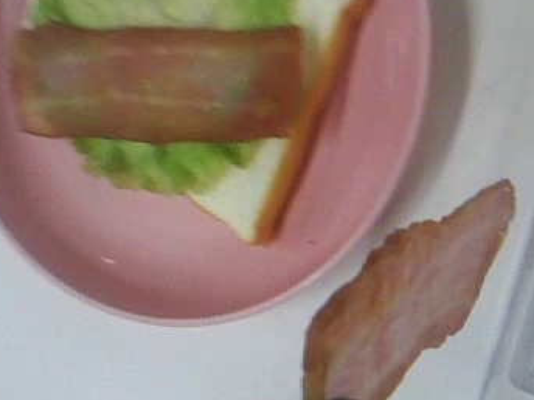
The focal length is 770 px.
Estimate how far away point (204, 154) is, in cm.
30.0
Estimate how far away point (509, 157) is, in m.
0.29
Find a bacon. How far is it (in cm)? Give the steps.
Position in the image: (160, 86)
Edges: (157, 28), (157, 141)
Apparent size = 141 - 28 = 113 px
True size ≈ 4.3 cm
Depth = focal length * true size / apparent size = 770 * 4.3 / 113 = 29.3 cm
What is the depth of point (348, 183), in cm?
30.5
